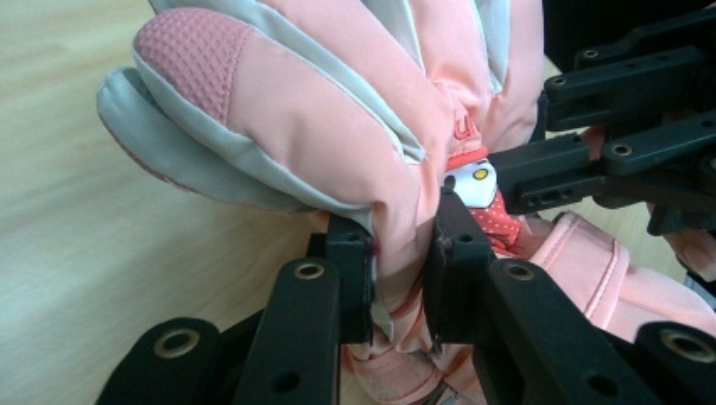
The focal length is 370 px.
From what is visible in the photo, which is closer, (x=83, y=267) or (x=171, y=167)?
(x=171, y=167)

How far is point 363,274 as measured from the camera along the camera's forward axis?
0.265ft

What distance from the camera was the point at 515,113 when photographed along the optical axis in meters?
0.10

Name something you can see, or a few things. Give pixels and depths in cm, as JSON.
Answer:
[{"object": "glove", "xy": [296, 108], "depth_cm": 7.0}]

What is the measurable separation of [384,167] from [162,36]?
47 millimetres

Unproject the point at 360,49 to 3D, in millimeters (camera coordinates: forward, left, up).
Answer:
(74, 0, 31)

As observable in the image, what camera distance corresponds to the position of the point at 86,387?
0.14m

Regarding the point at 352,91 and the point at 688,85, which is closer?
the point at 352,91

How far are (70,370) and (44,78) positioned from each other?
0.14 m

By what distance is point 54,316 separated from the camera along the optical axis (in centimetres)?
14.9

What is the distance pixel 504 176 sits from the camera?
0.318 feet

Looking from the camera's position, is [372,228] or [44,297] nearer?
[372,228]

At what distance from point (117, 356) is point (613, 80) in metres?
0.22

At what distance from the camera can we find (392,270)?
8.8 centimetres

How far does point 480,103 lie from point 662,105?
9.3 centimetres

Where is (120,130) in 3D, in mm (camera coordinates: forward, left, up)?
(70, 45, 14)

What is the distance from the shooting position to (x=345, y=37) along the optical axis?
0.07 metres

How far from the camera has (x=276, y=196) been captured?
8.3 centimetres
